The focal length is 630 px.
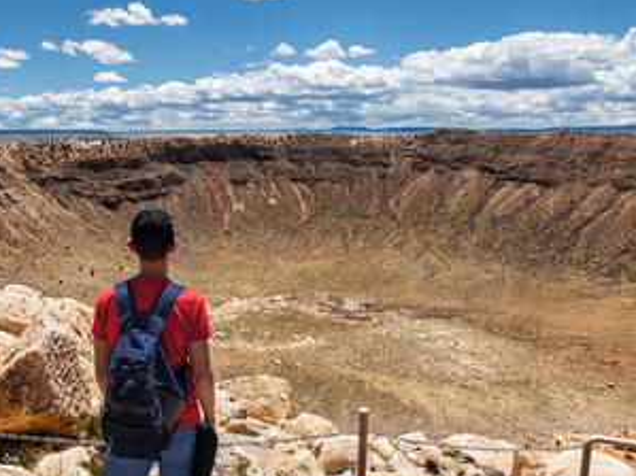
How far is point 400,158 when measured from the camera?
209ft

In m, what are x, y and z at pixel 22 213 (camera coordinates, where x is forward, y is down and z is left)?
(44.13, -1.82, 21.69)

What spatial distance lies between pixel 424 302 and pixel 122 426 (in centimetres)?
3661

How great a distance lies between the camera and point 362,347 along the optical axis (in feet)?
95.6

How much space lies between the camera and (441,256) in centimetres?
4839

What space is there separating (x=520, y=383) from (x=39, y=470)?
70.7 ft

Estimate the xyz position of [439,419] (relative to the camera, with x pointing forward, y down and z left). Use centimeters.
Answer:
(2094, 607, -398)

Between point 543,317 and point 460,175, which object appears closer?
point 543,317

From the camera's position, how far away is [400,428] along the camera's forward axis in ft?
65.2

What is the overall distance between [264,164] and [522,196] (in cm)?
2452

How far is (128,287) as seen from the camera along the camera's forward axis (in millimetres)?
3381

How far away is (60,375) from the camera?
27.4 ft

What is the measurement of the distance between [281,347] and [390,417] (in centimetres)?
888

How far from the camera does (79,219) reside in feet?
158

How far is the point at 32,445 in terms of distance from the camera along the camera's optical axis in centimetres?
796

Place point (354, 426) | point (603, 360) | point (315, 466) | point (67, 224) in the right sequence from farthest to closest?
point (67, 224), point (603, 360), point (354, 426), point (315, 466)

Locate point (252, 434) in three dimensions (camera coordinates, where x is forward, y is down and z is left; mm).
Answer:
(13294, 4290, 1448)

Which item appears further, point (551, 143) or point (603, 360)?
point (551, 143)

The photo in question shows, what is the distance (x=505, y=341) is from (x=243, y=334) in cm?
1266

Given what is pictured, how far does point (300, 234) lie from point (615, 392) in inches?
1299

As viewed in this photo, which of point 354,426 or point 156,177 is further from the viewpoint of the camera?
point 156,177

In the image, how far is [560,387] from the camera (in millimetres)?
24529

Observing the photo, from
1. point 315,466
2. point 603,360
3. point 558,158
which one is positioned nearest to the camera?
point 315,466
